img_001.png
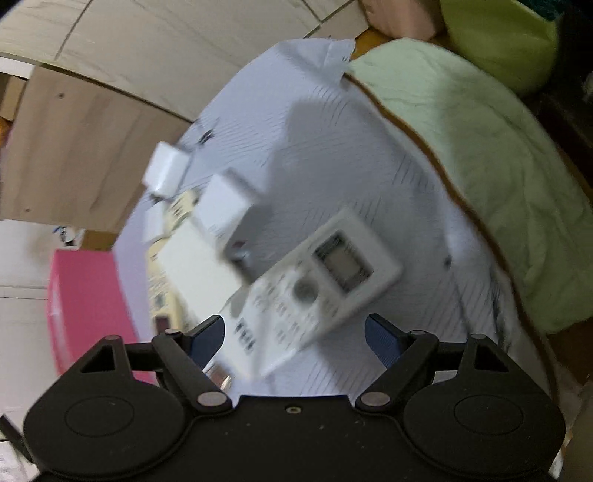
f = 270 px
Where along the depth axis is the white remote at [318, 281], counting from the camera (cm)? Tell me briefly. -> 16.3 cm from the camera.
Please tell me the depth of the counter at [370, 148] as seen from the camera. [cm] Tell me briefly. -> Around 17.6 cm.
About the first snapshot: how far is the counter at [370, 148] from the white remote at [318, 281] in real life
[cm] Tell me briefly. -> That's roughly 9.9 cm.
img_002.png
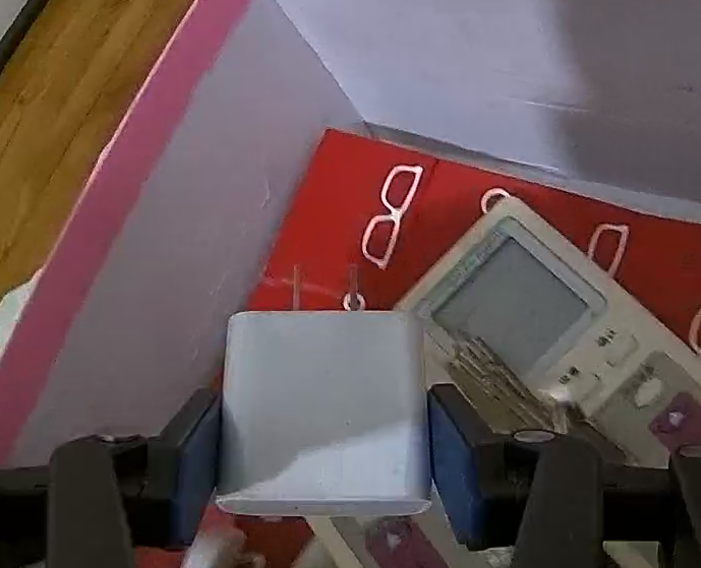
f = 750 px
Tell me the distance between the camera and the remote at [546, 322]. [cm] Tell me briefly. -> 20.2 cm or so.
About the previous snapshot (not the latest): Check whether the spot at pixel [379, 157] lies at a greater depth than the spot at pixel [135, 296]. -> no
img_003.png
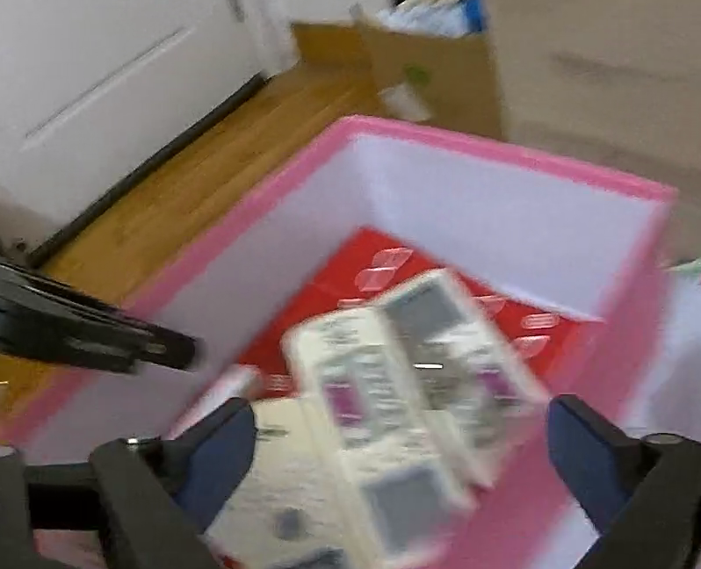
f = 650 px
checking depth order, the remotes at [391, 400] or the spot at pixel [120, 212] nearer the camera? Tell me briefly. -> It looks like the remotes at [391, 400] is nearer.
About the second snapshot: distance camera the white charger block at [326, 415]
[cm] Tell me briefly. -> 13.7 cm or so.
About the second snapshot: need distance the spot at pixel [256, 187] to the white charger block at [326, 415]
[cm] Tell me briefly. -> That's roughly 11.8 cm.
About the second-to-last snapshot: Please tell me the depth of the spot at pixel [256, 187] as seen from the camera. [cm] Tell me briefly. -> 23.8 cm from the camera.
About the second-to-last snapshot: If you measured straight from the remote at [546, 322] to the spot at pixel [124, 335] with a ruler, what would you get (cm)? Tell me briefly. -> Somewhere around 11.7 cm.
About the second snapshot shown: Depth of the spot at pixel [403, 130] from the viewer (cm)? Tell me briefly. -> It's about 25.9 cm away.
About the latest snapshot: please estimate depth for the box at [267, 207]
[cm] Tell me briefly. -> Around 37.9 cm.
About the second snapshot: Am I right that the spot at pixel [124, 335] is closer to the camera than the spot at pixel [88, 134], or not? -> yes
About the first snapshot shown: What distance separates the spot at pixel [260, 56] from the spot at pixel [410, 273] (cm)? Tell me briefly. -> Close to 27.1 cm.
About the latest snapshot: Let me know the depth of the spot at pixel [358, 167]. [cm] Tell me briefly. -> It's 42.0 cm away.
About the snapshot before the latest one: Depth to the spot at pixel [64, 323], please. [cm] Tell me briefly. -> Its depth is about 19.0 cm.
